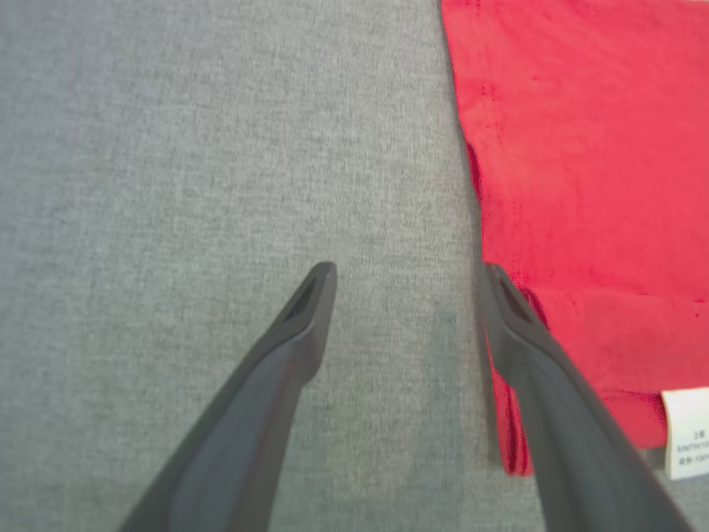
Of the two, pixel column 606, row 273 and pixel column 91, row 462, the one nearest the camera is pixel column 91, row 462.
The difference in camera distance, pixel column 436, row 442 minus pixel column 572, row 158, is -24 millimeters.
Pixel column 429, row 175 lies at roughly 138 millimeters from the camera.
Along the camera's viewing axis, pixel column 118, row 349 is 118 millimeters out.
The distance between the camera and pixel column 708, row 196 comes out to 149 millimeters.
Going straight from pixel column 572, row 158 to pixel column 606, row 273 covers 52 millimeters.
